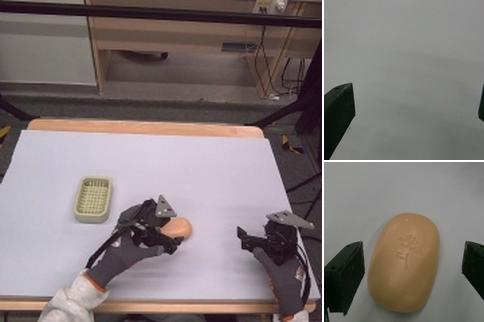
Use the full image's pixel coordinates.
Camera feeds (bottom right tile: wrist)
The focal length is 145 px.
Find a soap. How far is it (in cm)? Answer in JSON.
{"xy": [404, 262], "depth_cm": 12.0}
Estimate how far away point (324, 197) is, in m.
0.180
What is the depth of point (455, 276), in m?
0.137
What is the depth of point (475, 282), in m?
0.085
